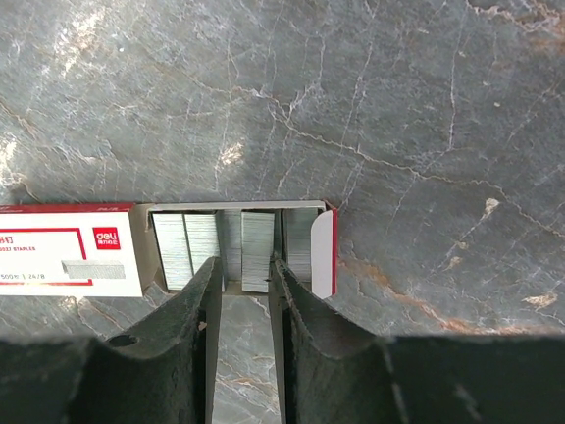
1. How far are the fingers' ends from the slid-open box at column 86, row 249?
6.3 centimeters
